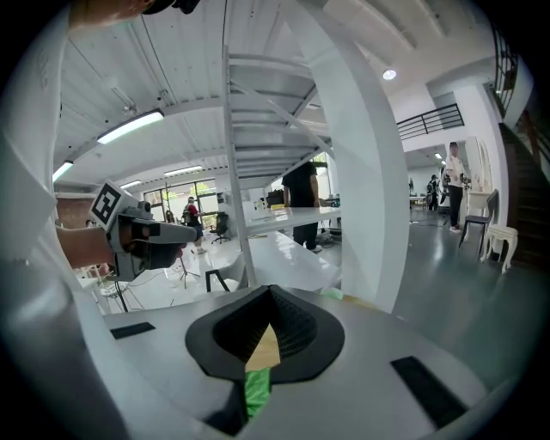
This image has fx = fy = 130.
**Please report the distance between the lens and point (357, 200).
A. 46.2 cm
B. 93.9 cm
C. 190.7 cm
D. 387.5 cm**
A. 46.2 cm

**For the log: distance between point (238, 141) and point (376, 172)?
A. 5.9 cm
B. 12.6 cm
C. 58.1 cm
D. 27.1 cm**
C. 58.1 cm

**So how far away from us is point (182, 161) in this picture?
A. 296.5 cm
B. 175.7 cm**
A. 296.5 cm

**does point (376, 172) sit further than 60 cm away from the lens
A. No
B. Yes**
A. No

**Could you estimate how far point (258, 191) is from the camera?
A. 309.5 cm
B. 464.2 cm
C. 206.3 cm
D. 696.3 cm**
B. 464.2 cm

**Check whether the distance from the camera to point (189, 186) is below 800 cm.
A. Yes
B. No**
A. Yes

